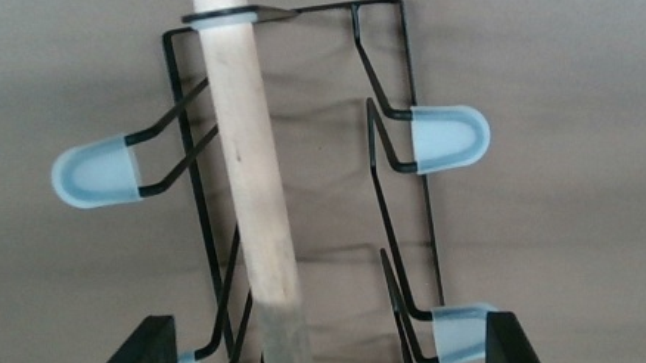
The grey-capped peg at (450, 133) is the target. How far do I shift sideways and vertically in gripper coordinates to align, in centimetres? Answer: It's 3.6 centimetres right and 5.4 centimetres up in the gripper's frame.
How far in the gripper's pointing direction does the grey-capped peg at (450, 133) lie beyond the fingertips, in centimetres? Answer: 2.1 centimetres more.
